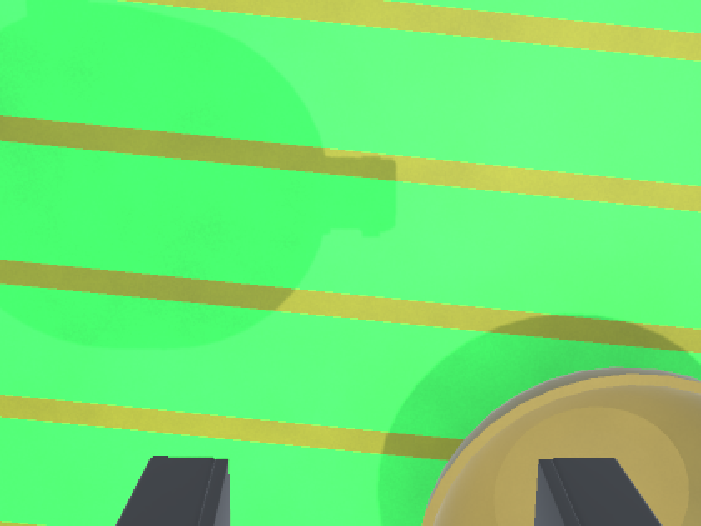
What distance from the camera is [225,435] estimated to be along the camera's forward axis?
29.0cm

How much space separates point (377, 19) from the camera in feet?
0.833

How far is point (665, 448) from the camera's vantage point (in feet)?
0.938

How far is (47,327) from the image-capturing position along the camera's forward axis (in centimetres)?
28.1

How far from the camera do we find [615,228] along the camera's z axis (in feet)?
0.888

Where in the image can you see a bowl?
(683, 470)

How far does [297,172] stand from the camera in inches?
10.50

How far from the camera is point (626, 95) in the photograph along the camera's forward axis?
260mm
